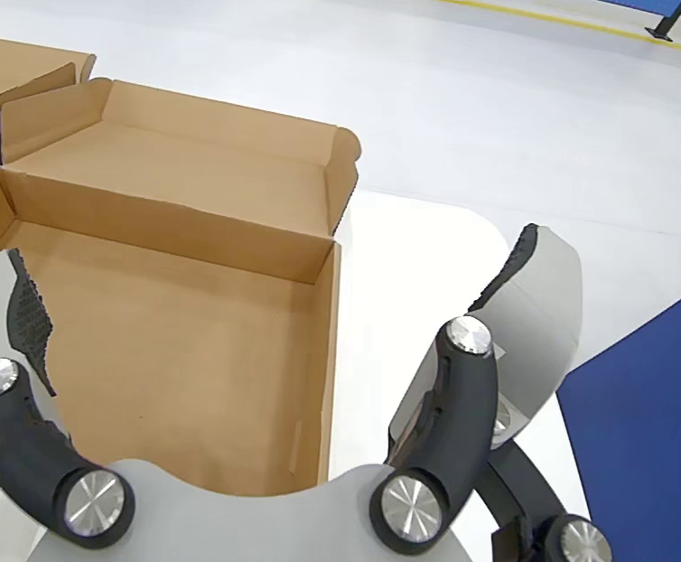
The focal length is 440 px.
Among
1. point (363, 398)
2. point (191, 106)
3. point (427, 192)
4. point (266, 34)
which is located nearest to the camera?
point (363, 398)

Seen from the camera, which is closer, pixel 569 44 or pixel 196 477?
pixel 196 477

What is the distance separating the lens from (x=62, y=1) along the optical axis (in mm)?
1615

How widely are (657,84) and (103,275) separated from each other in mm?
2905

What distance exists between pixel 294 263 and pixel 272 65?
4.974 feet

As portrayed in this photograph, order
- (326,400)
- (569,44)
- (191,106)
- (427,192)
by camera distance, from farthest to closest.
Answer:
(569,44), (427,192), (191,106), (326,400)

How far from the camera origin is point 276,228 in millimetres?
380

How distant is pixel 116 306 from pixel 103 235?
0.081 m

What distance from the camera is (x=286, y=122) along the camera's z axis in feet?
1.780

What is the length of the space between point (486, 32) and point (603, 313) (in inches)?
65.20

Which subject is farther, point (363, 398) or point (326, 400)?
point (363, 398)

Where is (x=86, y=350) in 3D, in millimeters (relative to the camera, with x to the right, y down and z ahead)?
(-212, 62, 340)

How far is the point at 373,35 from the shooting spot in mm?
1973

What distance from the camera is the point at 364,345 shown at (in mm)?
421

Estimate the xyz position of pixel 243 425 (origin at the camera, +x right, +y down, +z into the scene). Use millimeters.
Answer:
(-80, 114, 344)

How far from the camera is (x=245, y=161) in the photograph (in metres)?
0.477

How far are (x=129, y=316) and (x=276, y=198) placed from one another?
17.3 cm

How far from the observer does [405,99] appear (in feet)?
5.623

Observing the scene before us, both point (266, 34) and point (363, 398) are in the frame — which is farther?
point (266, 34)

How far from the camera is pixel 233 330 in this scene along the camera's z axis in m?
0.384

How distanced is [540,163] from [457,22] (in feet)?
3.629

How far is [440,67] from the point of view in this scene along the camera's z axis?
6.327 ft

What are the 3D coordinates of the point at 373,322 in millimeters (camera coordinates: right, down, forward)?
(24, 44, 439)
